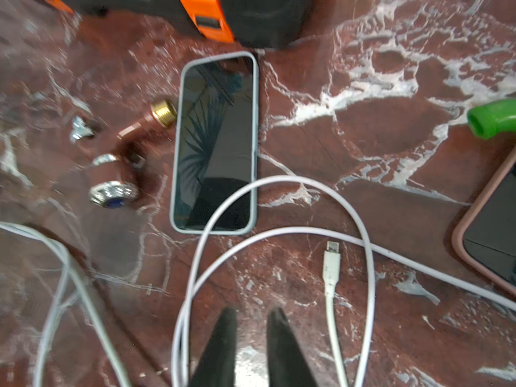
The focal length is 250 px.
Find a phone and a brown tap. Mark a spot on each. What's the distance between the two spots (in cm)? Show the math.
Phone: pixel (218, 104), depth ≈ 22.3 cm
Brown tap: pixel (113, 175), depth ≈ 20.8 cm
Difference in the image plane ≈ 10.5 cm
Depth difference = 22.3 - 20.8 = 1.5 cm
Straight-line distance = √(difference in the image plane² + depth difference²) = √(10.5² + 1.5²) = 10.6 cm
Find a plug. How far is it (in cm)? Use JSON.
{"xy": [331, 258], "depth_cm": 17.5}
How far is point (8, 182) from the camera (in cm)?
29.0
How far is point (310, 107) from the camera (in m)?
0.209
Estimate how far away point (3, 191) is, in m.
0.289
